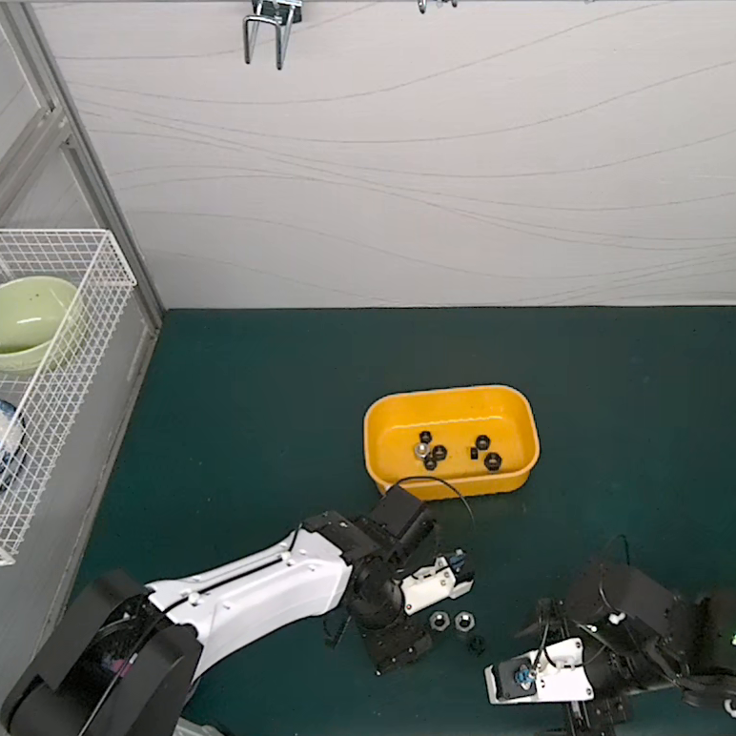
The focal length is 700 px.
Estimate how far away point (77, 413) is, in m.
0.701
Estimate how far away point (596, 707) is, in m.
0.634
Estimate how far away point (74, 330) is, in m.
0.698
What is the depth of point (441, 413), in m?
1.076
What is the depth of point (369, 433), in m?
1.004
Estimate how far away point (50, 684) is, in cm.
45.1
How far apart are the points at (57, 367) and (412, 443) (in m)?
0.507
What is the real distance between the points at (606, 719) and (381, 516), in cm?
28.6
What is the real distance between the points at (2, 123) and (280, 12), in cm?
37.0
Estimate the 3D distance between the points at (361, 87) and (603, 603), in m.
0.729
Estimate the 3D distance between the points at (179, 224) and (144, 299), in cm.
17.1
